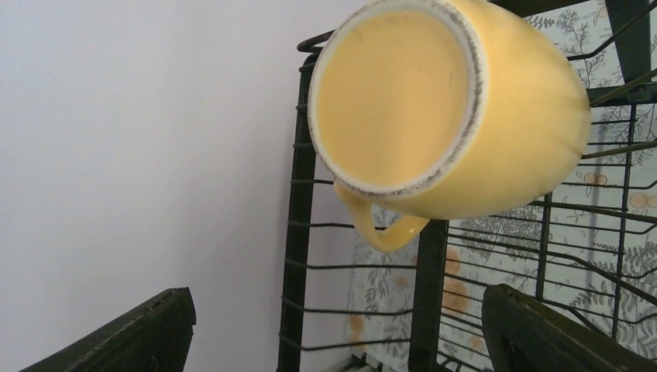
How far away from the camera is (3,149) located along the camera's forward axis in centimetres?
21.9

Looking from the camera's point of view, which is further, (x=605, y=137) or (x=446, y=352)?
(x=446, y=352)

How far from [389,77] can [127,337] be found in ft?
0.286

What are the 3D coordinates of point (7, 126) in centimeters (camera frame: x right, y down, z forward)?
(-21.3, -3.8, 21.9)

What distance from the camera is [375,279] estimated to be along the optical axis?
0.462 meters

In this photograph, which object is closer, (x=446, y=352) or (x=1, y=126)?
(x=1, y=126)

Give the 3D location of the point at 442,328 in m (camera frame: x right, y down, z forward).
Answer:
(0.132, 0.168, 0.393)

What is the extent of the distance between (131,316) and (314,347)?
1.411ft

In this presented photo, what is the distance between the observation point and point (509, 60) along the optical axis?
8.3 cm

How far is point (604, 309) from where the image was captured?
290 millimetres

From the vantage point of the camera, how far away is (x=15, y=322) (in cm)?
23.5

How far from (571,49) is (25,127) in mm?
452

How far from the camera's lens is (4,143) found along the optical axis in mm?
219

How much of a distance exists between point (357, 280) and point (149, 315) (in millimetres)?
430

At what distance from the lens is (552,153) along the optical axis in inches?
4.16

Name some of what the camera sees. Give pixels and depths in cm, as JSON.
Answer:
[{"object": "small handle", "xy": [406, 232], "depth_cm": 16.6}, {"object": "rack", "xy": [298, 233], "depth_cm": 21.0}]

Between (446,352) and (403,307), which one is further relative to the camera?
(403,307)

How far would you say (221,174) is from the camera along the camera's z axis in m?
0.331
